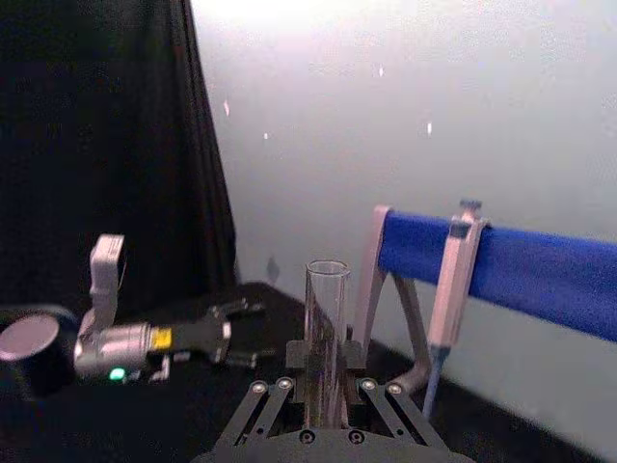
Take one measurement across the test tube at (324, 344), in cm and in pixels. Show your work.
Physical size ~ 1.3 cm
Edges: (306, 343), (341, 345)
Apparent size = sqrt((341 - 306)**2 + (345 - 343)**2) = 35 px
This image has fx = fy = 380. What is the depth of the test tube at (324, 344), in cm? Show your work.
Depth = focal length * physical size / apparent size = 380 * 1.3 / 35 = 14.1 cm
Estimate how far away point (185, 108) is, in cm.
101.7
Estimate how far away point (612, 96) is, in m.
0.34
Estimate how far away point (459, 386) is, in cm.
54.4
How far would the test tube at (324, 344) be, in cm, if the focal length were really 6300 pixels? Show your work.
Depth = focal length * physical size / apparent size = 6300 * 1.3 / 35 = 234.0 cm
